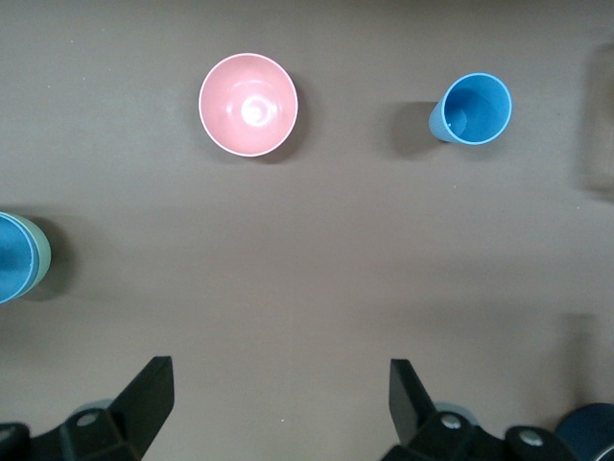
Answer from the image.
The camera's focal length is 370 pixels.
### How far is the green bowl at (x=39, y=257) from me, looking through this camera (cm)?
54.5

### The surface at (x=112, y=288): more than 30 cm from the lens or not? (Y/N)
Y

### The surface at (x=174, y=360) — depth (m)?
0.616

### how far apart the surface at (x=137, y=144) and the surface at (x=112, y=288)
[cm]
23.7

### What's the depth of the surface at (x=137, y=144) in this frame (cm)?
56.8

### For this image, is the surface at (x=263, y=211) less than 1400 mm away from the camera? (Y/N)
Y

